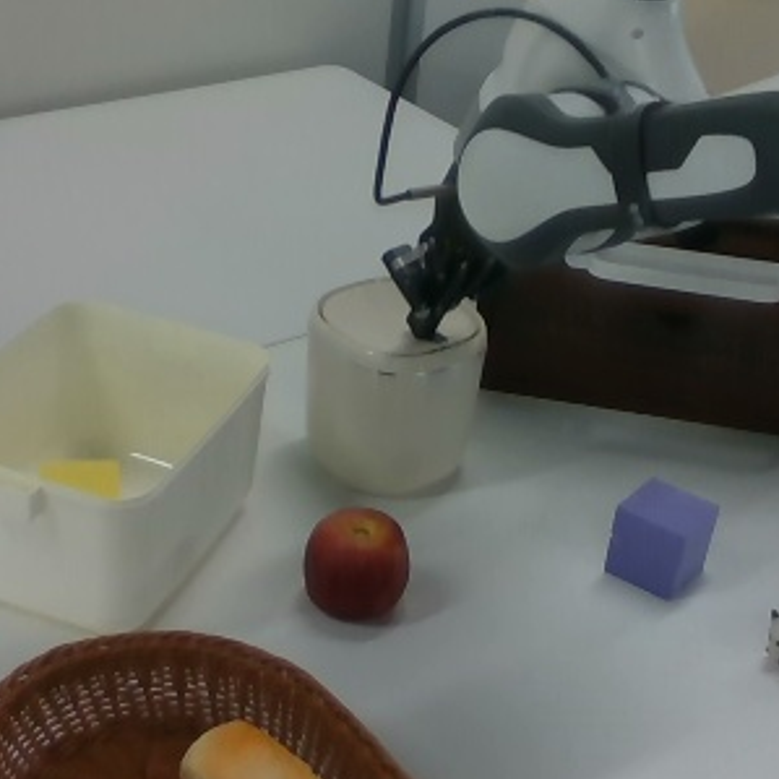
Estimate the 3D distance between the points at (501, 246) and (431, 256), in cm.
20.6
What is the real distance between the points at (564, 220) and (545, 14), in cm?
15.8
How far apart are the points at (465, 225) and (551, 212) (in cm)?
21.2
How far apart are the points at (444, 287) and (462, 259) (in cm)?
3.3
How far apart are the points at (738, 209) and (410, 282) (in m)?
0.375
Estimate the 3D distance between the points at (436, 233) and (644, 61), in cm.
22.6
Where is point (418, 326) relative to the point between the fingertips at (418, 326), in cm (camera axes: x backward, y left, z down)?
1.6, 0.0, 0.1
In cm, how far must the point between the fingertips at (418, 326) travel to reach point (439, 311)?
3.5
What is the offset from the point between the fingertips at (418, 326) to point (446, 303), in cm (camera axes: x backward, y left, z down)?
3.3, -2.1, -1.5
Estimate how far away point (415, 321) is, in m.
1.220
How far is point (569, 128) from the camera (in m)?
0.884
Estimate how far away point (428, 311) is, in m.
1.214
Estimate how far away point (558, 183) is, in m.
0.888
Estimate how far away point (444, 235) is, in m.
1.125
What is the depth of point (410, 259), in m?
1.143
